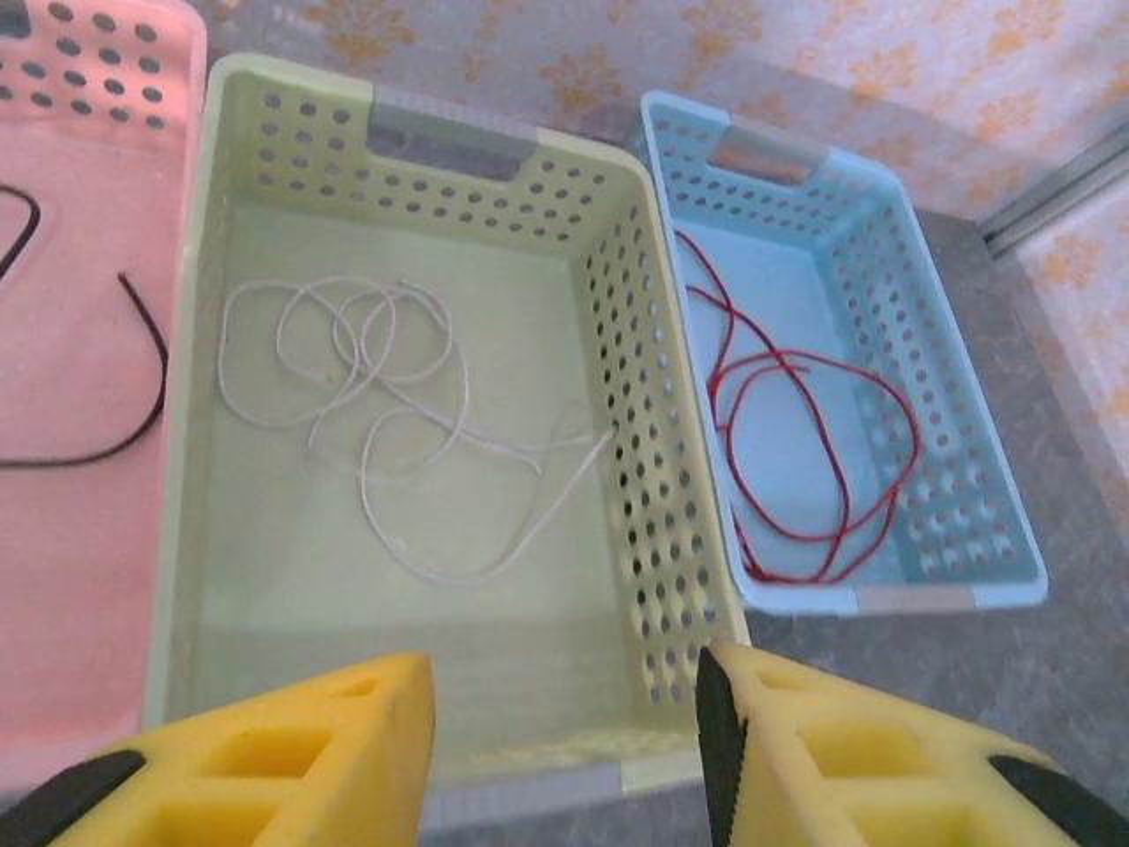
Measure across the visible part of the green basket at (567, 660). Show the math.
Physical size ~ 20.8 cm
Opposite edges: (172, 428), (710, 468)
Apparent size = sqrt((710 - 172)**2 + (468 - 428)**2) = 539 px
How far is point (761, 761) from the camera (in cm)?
6.5
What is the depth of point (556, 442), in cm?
37.0
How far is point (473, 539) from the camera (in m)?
0.33
